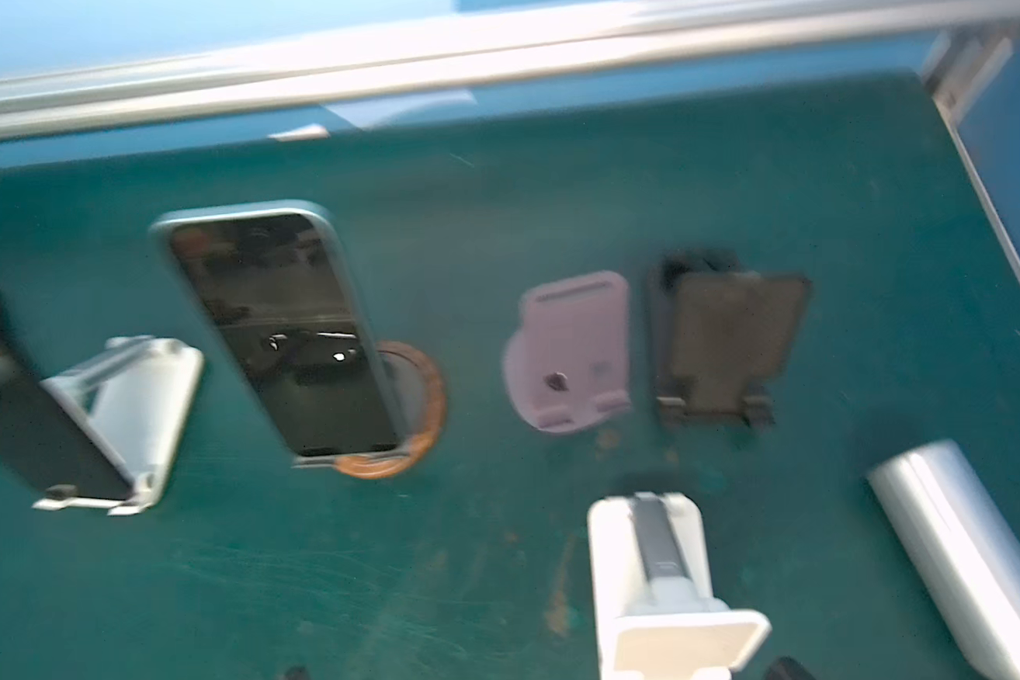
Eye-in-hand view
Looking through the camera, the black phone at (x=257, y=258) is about 22.0 cm away.
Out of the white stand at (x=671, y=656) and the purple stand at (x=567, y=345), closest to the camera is the white stand.
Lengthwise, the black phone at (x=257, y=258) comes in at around 14.3 cm.
